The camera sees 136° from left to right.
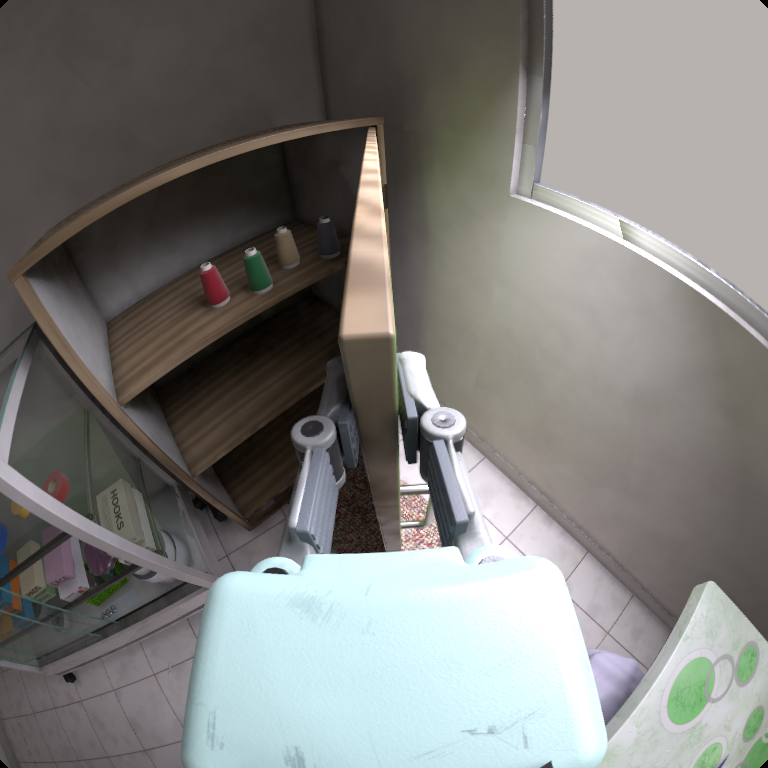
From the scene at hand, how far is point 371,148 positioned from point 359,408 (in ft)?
1.174

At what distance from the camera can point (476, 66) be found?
0.445 metres

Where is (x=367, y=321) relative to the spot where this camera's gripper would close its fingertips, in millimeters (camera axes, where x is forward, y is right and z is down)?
(-47, -2, -23)

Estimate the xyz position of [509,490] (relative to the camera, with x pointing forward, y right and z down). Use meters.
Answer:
(1.185, 0.503, 0.427)

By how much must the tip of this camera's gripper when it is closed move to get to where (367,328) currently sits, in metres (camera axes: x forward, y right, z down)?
(-0.049, -0.002, -0.020)

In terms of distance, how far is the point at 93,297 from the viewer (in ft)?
2.249

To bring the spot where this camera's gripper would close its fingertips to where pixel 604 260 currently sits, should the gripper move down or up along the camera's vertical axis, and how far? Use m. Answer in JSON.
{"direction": "up", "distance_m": 0.256}

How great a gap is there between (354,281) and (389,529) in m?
0.191

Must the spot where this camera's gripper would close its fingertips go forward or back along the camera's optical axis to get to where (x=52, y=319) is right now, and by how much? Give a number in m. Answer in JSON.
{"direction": "forward", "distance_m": 0.210}

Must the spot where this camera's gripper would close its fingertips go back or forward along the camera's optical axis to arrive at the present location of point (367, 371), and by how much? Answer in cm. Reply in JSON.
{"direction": "back", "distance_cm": 4.0}

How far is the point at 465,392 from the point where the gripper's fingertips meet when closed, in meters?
1.104

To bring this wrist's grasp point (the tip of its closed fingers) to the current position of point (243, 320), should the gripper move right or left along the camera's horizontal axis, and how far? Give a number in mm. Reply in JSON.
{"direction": "left", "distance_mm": 323}

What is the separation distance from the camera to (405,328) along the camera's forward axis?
1314mm

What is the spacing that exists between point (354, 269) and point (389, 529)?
0.193 metres

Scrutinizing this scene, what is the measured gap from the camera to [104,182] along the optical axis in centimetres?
59.5

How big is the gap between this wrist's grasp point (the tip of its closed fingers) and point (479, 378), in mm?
1003

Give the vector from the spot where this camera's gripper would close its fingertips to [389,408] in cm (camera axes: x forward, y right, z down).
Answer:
(-2.6, 0.4, 0.3)

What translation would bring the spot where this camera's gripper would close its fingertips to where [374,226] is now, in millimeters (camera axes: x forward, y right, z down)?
(0, -2, -77)

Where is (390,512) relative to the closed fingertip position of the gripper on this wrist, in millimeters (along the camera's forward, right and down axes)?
(60, 7, 77)

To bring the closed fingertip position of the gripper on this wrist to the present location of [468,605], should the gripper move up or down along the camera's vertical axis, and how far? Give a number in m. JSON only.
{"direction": "down", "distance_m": 0.031}
